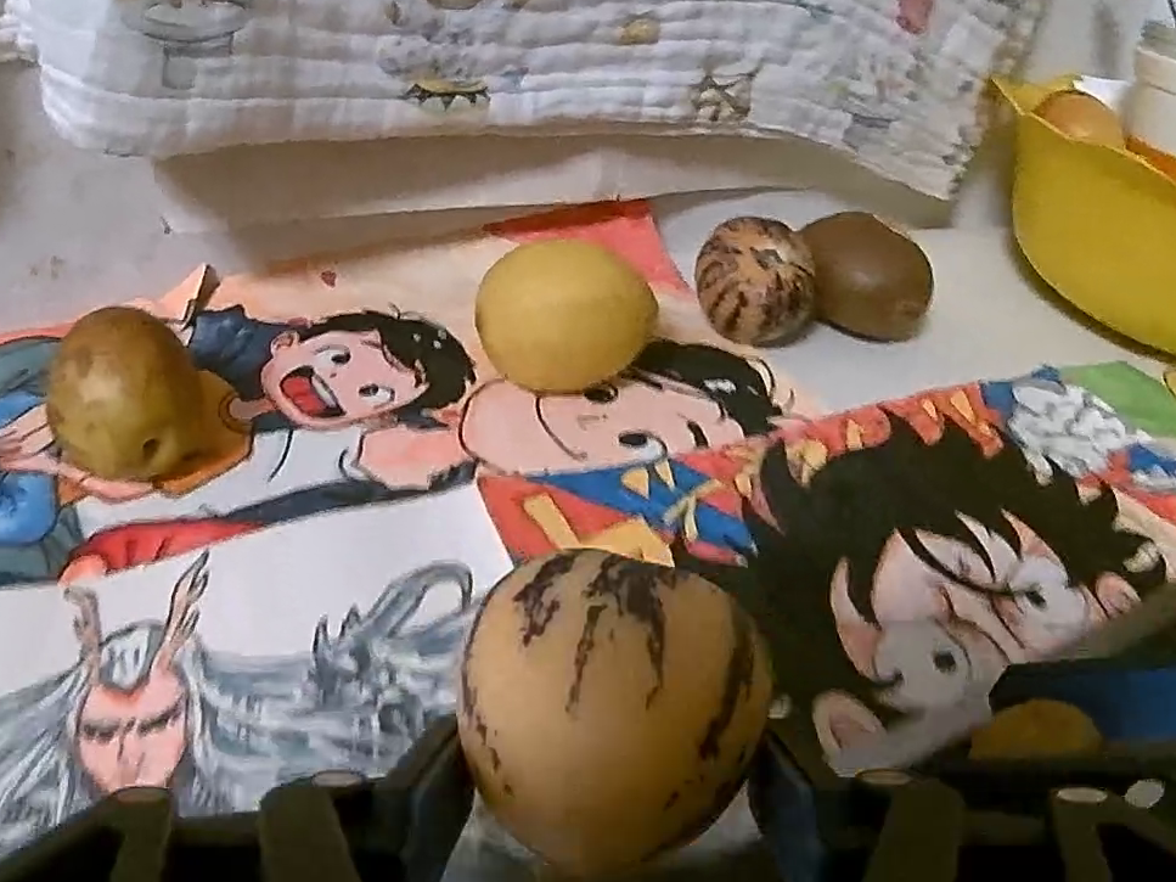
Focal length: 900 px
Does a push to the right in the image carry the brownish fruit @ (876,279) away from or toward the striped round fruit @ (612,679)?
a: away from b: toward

a

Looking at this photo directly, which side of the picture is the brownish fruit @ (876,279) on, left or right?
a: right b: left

a

